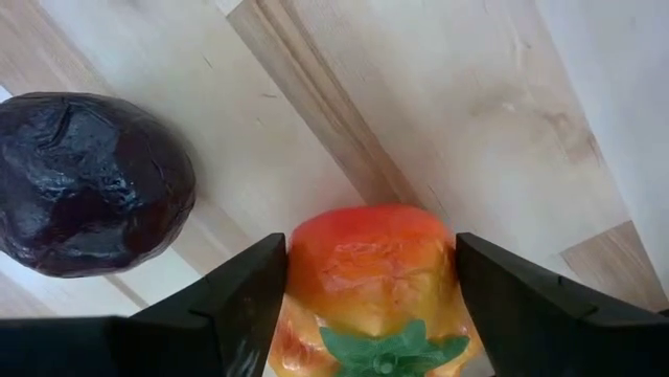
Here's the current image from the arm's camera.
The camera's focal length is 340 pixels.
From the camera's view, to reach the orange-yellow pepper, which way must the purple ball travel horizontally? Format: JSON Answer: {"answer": "right"}
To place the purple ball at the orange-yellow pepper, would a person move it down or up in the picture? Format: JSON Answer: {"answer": "down"}
